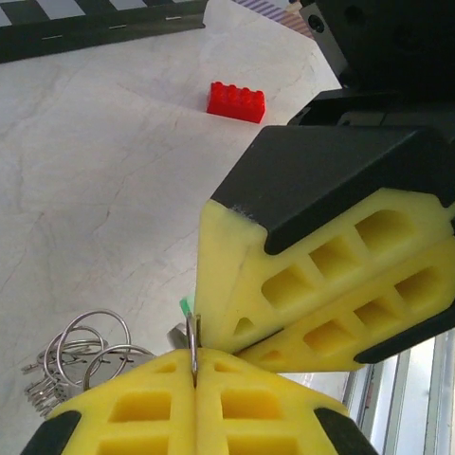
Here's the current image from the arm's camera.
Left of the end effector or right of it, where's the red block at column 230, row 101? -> right
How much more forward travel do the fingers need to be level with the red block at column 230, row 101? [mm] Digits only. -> 363
